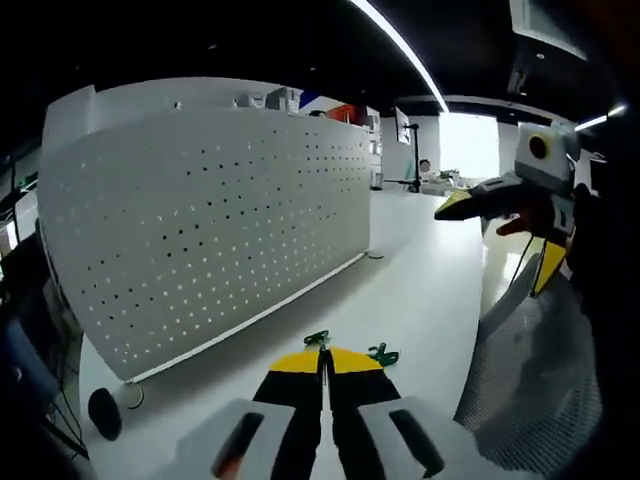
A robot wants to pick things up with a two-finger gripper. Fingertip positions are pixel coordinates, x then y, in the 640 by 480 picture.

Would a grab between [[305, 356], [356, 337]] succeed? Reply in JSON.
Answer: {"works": false, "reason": "misses"}

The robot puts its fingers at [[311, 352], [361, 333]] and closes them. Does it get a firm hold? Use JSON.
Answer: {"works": false, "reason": "misses"}

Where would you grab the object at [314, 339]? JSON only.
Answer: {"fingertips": [[290, 348], [340, 331]]}

